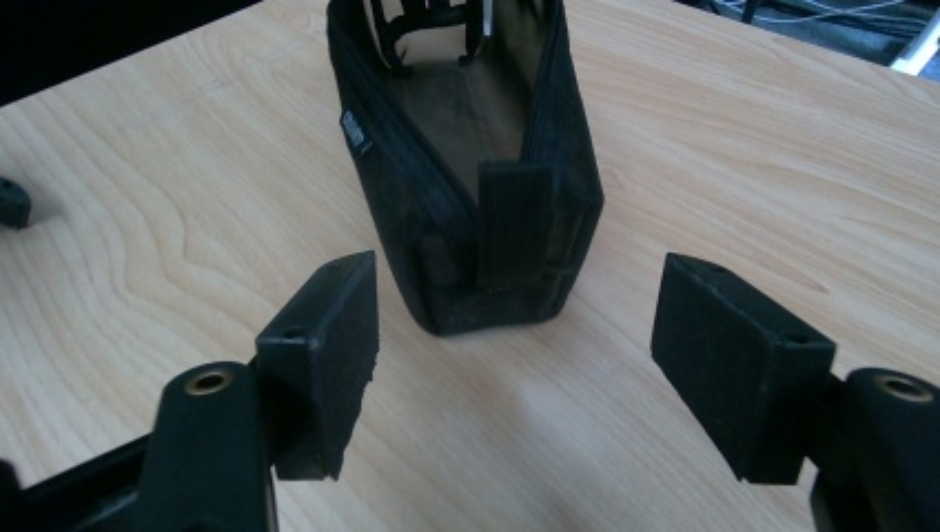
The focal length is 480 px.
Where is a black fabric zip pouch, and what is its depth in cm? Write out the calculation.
Position in the image: (504, 260)
Edge pixels: (360, 176), (588, 128)
Span in the image = sqrt((588 - 360)^2 + (176 - 128)^2) = 233 px
Physical span: about 7.3 cm
Depth = focal length * physical span / span in the image = 480 * 7.3 / 233 = 15.0 cm
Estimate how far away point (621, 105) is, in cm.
27.2
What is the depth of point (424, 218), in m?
0.143
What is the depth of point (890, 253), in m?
0.201
